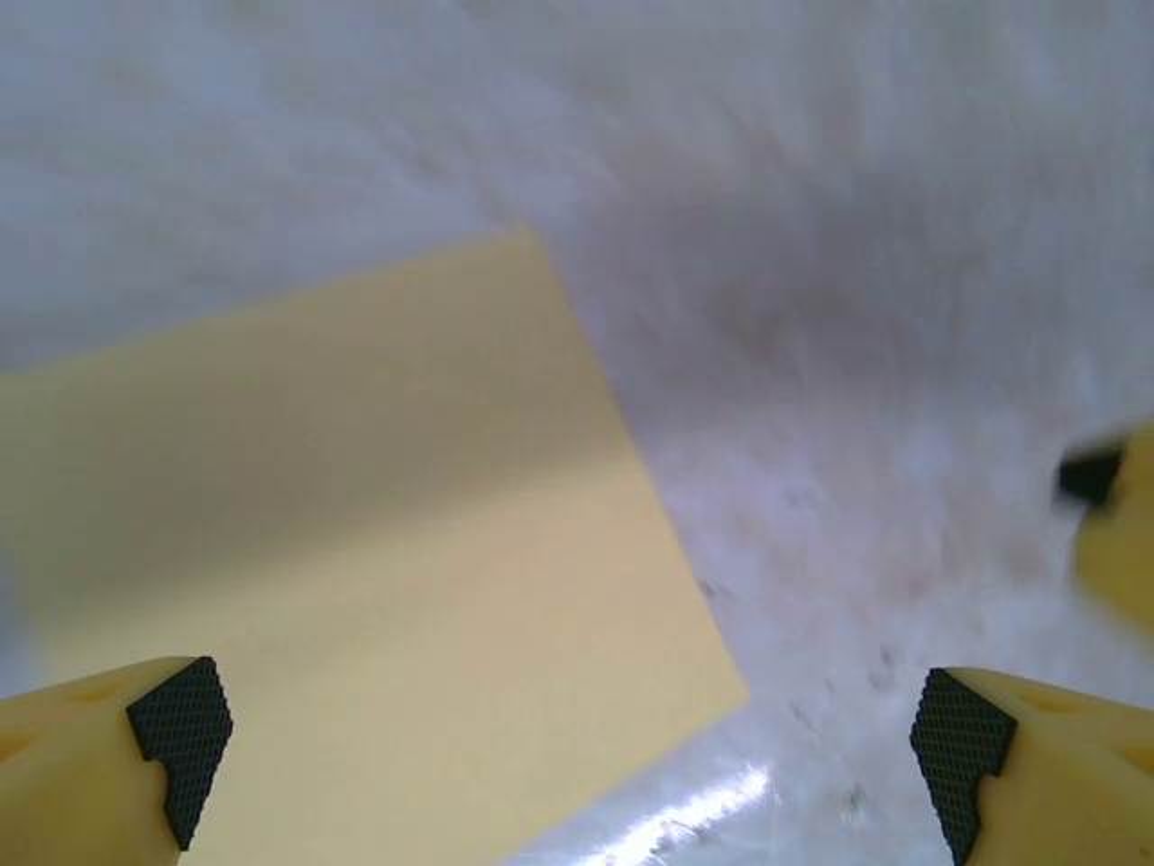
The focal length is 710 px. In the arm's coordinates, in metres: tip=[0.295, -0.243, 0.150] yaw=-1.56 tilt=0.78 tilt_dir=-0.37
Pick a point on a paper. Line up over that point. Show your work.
Paper: at (366, 491)
Spot straight below the gripper: (413, 656)
Error right in the image ≈ -0.018 m
Error up in the image ≈ 0.050 m
Image right, in the arm's axes = (cos(yaw), sin(yaw)) = (cos(-1.56), sin(-1.56)) = (0.011, -1.000)
Image up, in the arm's axes = (-sin(yaw), cos(yaw)) = (1.000, 0.011)
Move = error right × image right + error up × image up = -0.018 × (0.011, -1.000) + 0.050 × (1.000, 0.011) = (0.050, 0.019) m
Goal = tip + move = (0.295, -0.243) + (0.050, 0.019) = (0.345, -0.224) m
Distance to move = √(0.050² + 0.019²) = 0.053 m
Lined up before moving (within 0.02 m)? 0.053 ≥ 0.02, so no
